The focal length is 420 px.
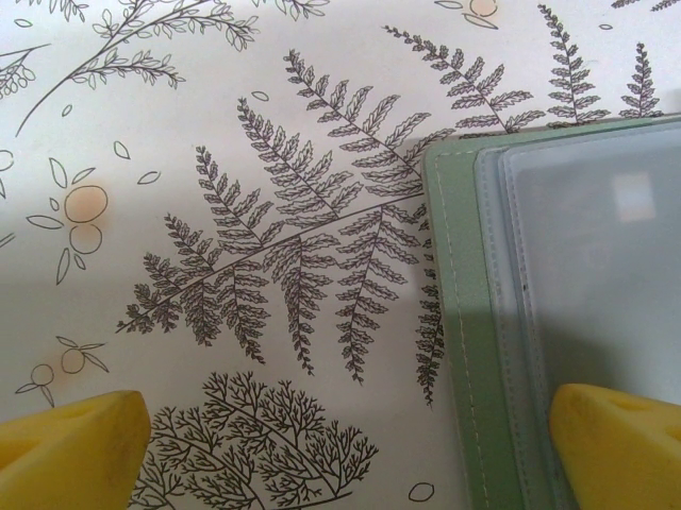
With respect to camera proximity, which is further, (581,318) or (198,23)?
(198,23)

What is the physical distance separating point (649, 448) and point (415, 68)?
0.331 feet

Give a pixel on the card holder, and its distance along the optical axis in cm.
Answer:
[460, 319], 9.9 cm

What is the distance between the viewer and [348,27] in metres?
0.118

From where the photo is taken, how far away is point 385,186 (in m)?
0.111

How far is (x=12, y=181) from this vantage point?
119mm

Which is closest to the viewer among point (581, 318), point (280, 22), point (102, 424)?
point (102, 424)

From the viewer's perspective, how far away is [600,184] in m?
0.101

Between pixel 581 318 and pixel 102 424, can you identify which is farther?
pixel 581 318

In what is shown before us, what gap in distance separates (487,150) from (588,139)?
2.5 centimetres

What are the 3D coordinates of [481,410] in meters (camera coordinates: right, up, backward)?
(0.033, -0.037, -0.098)

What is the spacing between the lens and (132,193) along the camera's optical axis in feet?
0.380

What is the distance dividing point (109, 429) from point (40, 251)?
0.064 meters

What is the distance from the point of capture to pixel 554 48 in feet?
0.370

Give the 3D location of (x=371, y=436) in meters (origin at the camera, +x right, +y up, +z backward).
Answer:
(0.007, -0.045, -0.102)

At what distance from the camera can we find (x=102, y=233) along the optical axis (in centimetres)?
11.5

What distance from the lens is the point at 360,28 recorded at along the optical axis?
0.387ft
